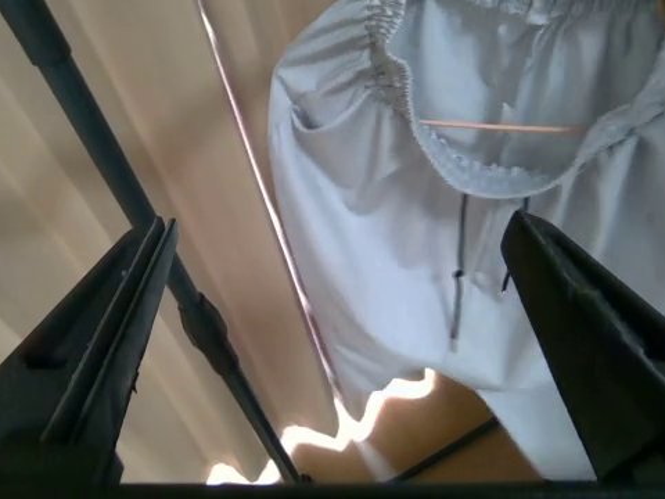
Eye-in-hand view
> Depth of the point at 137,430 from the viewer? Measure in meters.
around 0.779 m
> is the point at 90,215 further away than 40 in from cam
no
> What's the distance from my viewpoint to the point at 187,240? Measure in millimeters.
around 626 mm
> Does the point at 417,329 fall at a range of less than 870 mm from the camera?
yes
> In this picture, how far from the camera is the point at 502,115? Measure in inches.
around 12.7 in
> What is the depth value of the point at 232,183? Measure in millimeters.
around 582 mm
